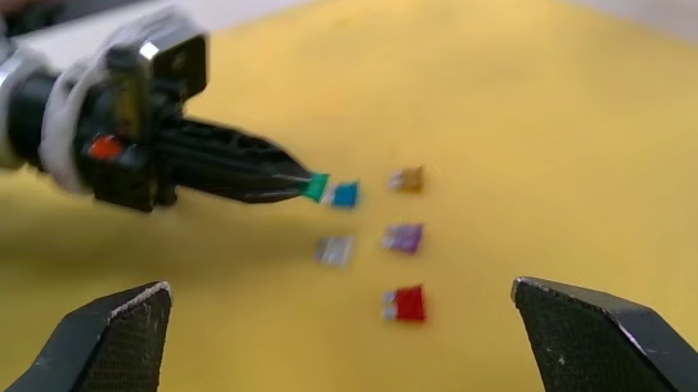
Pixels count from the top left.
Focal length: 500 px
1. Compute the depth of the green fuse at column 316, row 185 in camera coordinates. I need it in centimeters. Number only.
26
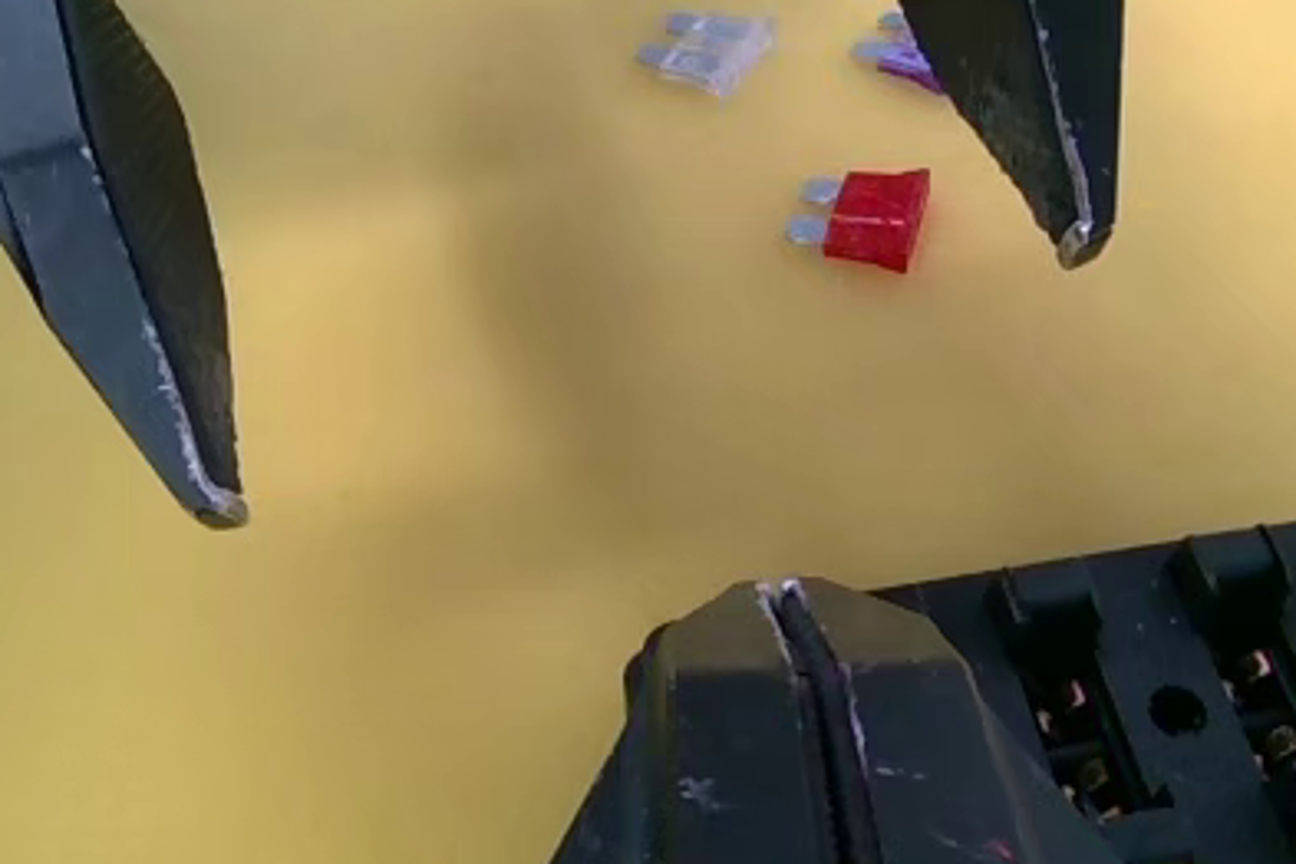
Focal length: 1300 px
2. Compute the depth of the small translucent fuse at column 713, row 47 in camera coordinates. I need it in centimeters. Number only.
22
